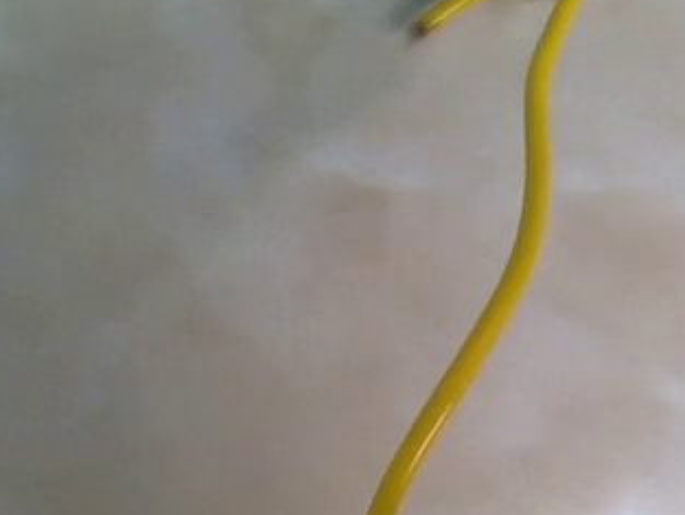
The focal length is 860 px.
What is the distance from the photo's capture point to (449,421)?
12.9cm

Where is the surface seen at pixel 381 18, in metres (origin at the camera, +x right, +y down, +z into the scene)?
(0.006, -0.034, 0.130)

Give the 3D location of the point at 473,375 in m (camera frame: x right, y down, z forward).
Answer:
(0.020, 0.018, 0.129)

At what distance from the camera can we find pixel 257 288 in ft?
0.414

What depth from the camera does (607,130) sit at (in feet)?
0.442

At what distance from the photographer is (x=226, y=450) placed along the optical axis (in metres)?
0.125

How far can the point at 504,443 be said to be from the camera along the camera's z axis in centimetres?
13.1

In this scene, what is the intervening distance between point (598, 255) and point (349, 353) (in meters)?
0.042

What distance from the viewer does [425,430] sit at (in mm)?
126

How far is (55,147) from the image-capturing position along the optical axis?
0.402 ft

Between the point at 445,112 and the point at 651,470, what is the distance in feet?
0.212

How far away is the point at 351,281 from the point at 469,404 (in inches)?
1.03

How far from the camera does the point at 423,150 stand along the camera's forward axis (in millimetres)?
130

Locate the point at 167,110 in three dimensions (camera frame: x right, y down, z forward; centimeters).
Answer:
(-2.5, -2.0, 12.5)

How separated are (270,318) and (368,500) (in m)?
0.031

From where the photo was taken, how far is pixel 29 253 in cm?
12.2

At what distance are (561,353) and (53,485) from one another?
0.078 metres
